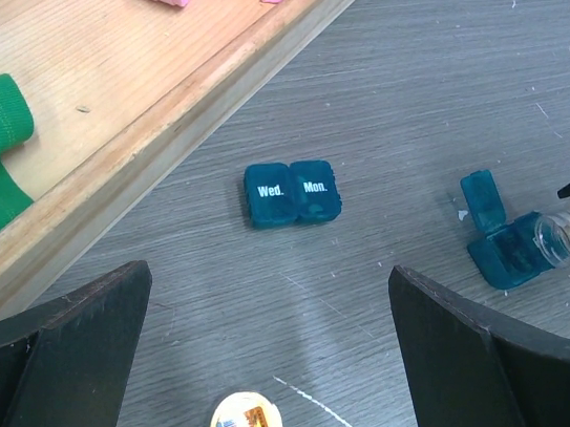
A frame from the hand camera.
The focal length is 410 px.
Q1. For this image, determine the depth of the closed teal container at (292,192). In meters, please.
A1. Estimated at 0.257 meters.

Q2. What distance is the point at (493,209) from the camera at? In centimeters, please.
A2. 28.5 centimeters, roughly.

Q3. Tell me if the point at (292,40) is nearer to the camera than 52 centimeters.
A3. Yes

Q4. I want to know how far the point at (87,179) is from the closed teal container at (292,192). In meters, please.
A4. roughly 0.117 meters

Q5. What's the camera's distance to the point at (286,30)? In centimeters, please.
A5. Estimated at 28.2 centimeters.

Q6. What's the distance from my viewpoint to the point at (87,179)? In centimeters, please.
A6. Approximately 20.0 centimeters.

